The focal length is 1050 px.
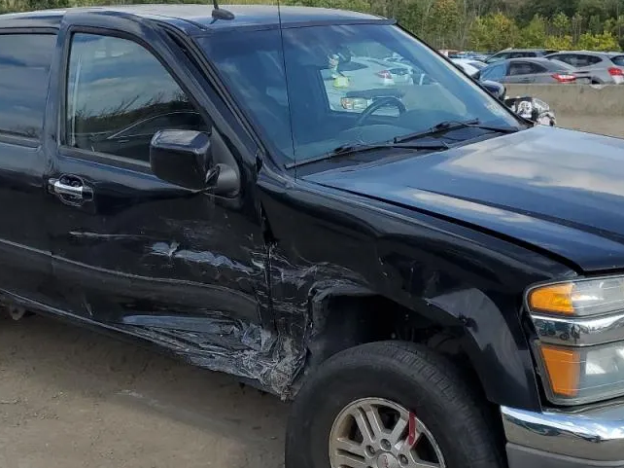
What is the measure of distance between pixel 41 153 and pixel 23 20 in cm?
78

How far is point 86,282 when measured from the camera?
4.80m

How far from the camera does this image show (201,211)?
13.7 feet

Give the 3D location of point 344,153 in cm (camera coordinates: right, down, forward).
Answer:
(13, -32, 415)

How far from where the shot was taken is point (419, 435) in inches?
138

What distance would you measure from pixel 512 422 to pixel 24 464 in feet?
7.66

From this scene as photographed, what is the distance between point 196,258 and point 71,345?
2235mm

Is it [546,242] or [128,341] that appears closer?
[546,242]

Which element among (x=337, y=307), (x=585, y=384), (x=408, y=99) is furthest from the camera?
(x=408, y=99)

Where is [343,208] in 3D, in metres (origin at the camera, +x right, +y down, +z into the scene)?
(0.11, -0.09, 3.69)

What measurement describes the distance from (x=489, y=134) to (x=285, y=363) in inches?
54.6

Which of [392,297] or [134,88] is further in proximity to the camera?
[134,88]

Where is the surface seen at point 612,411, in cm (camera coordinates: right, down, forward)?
(92, 54, 320)

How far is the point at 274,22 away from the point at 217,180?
3.29 ft

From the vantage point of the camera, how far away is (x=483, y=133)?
15.1ft

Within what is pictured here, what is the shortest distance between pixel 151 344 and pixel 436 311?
1.68m

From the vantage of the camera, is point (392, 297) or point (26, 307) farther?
point (26, 307)

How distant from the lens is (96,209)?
15.1 feet

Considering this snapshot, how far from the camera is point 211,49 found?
435 centimetres

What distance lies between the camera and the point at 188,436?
15.9 ft

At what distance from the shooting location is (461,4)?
63.2 m

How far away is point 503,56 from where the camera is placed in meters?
34.4

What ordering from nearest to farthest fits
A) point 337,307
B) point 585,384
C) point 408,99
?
point 585,384 < point 337,307 < point 408,99
